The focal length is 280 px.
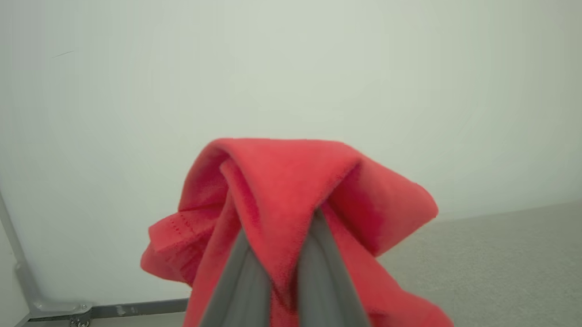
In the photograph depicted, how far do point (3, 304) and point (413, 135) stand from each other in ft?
4.311

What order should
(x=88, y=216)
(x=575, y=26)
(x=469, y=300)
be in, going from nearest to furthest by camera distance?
1. (x=469, y=300)
2. (x=575, y=26)
3. (x=88, y=216)

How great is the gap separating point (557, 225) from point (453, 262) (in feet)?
0.773

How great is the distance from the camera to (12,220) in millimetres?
843

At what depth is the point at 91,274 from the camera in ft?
2.898

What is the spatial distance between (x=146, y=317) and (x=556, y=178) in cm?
132.1

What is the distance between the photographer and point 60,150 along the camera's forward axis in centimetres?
80.6

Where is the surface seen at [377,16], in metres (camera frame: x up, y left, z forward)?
(0.348, -0.205, 0.721)

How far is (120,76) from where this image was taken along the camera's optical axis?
763 millimetres

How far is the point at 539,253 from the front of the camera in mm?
447

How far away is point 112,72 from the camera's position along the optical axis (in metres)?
0.760

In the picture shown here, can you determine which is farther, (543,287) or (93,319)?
(93,319)

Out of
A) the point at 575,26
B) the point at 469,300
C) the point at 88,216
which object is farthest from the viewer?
the point at 88,216

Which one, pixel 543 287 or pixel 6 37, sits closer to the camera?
pixel 543 287

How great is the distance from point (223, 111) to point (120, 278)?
666 mm

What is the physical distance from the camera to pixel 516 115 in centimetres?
77.3

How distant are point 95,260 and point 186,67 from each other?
69.3 centimetres

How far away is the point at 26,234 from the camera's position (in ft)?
2.790

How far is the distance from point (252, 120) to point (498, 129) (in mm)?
647

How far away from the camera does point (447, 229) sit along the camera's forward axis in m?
0.554

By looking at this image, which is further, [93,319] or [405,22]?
[93,319]

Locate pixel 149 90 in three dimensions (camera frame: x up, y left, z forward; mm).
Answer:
(200, 383, 770)

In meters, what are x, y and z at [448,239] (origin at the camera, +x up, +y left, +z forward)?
(-0.137, -0.283, 0.519)
